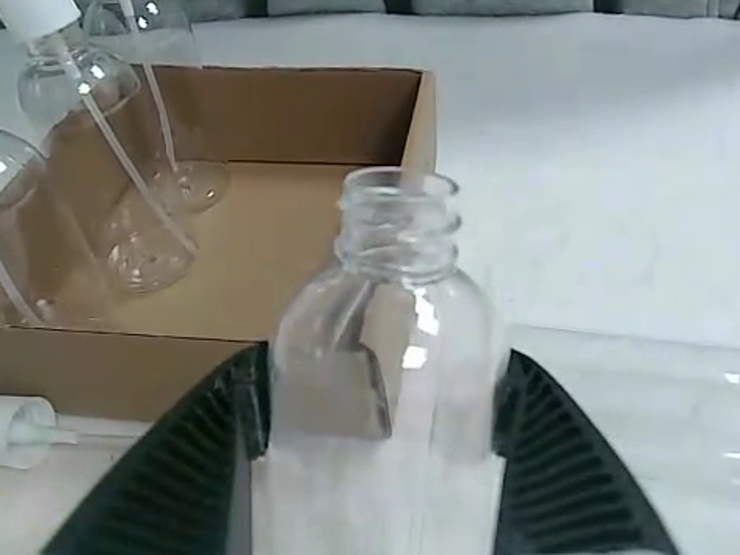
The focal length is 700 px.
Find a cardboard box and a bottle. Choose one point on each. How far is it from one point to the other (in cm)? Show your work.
Cardboard box: at (292, 130), depth ≈ 36.3 cm
Bottle: at (83, 96), depth ≈ 27.1 cm
Difference across the image ≈ 6.7 cm
Depth difference = 36.3 - 27.1 = 9.2 cm
Distance = √(difference across the image² + depth difference²) = √(6.7² + 9.2²) = 11.4 cm
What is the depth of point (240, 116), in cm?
36.0
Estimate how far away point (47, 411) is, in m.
0.26
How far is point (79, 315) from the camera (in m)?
0.30
